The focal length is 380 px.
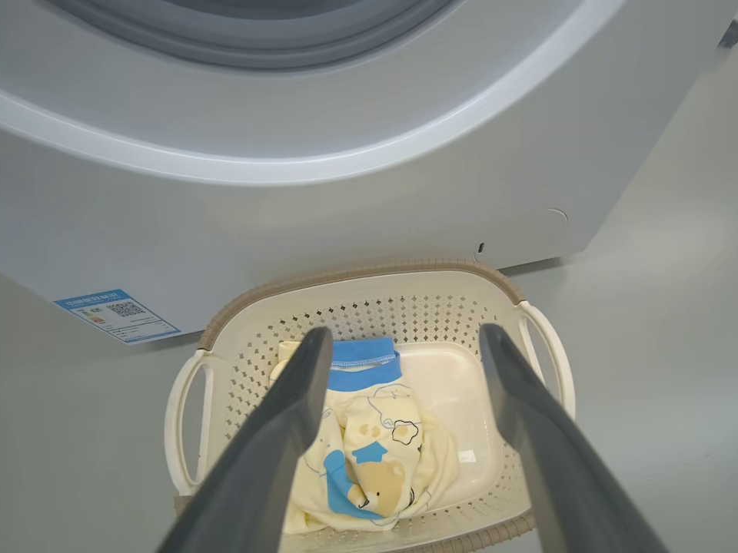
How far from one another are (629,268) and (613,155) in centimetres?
24.3

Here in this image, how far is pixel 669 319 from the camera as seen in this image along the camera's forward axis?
46.1 centimetres

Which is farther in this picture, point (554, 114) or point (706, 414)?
point (706, 414)

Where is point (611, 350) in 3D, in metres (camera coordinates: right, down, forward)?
(0.309, 0.095, 0.446)

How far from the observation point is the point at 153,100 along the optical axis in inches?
10.12

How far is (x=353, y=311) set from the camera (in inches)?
15.97

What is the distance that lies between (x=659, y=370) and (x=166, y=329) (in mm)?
601

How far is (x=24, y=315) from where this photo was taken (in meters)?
0.550

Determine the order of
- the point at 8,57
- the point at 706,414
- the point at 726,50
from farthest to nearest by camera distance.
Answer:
the point at 726,50, the point at 706,414, the point at 8,57

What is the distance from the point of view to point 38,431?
45.8cm

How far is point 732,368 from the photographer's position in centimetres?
41.7

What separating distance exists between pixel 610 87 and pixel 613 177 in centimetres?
12.1

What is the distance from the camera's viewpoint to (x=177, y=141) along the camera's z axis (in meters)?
0.282

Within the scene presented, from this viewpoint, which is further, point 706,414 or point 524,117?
point 706,414

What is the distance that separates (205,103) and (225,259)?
0.148m

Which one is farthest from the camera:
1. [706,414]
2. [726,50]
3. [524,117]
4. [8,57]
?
[726,50]

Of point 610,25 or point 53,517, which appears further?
point 53,517

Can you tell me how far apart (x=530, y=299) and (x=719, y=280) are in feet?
0.921

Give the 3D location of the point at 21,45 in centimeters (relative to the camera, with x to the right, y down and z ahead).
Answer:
(-19.5, -13.0, 22.0)

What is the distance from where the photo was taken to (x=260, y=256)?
0.374 m

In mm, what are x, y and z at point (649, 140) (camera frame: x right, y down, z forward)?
(263, -129, 331)

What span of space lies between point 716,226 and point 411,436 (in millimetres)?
582

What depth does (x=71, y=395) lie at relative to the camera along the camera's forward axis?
1.570 ft
